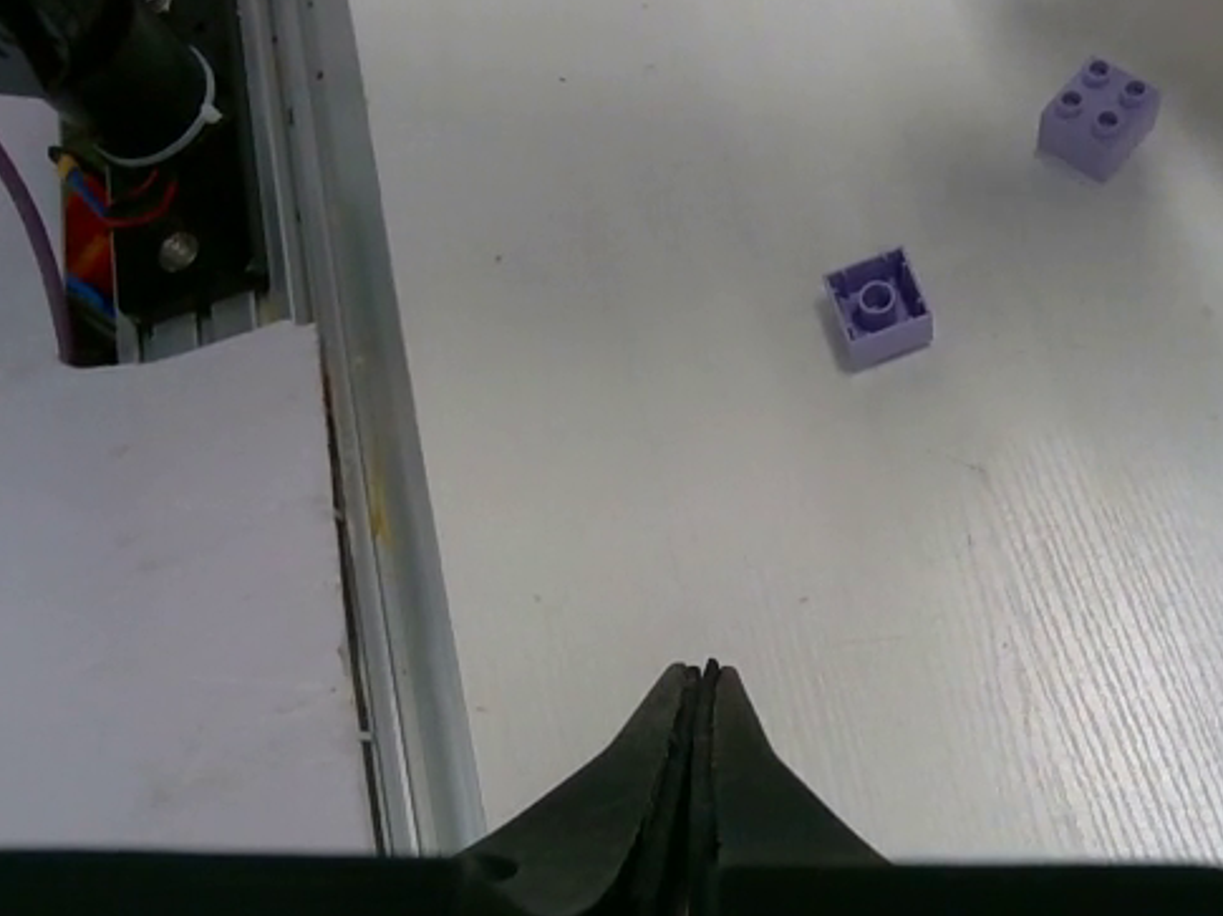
The span of the purple lego near <1105, 112> from edge to edge is 3.5 centimeters.
The camera sees the purple lego near <1105, 112> at a depth of 36.0 centimeters.
